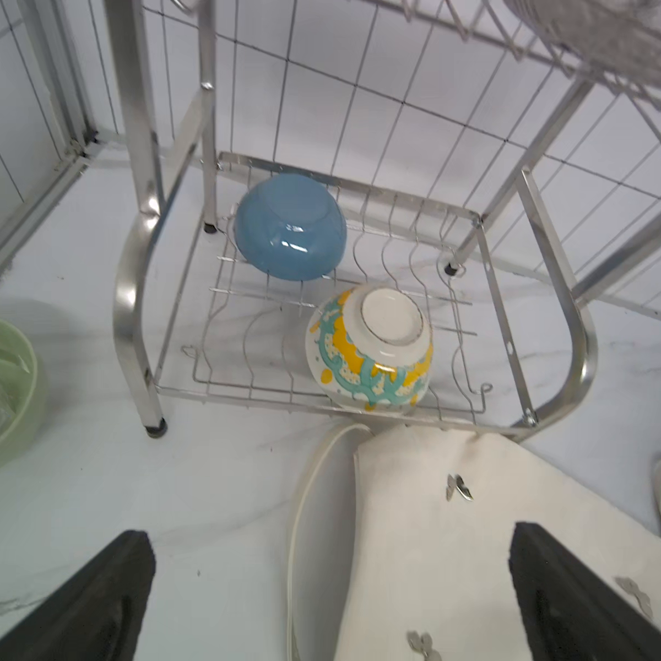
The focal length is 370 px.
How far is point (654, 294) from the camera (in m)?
0.53
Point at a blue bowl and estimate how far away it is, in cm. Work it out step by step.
Pixel: (288, 216)
Edge pixels: (234, 227), (345, 227)
Size in the image = 345 - 234 = 111 px
Actual size ≈ 10.1 cm
Distance from the camera = focal length × actual size / size in the image = 370 × 10.1 / 111 = 33.7 cm
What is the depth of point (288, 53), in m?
0.35
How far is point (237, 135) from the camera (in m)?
0.42
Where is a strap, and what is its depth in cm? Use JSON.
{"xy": [343, 430], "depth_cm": 32.3}
